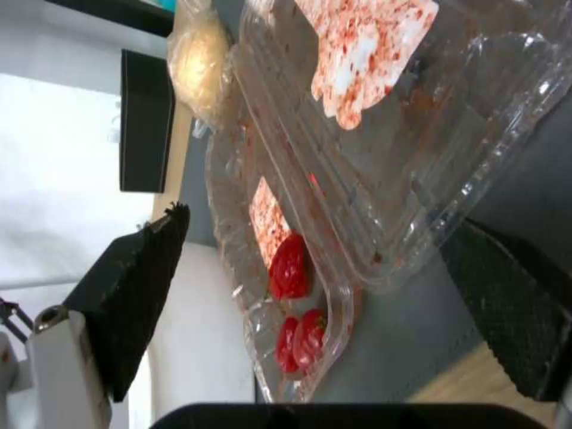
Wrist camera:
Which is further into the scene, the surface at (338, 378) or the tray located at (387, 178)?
the surface at (338, 378)

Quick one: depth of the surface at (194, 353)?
~230 mm

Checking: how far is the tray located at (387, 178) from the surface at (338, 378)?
~95 mm

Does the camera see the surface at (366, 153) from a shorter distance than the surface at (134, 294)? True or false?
false

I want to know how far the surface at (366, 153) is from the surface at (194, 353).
~175 mm

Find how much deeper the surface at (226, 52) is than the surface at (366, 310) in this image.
~145 mm

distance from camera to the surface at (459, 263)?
~103 mm

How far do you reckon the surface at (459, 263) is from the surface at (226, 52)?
~271 mm

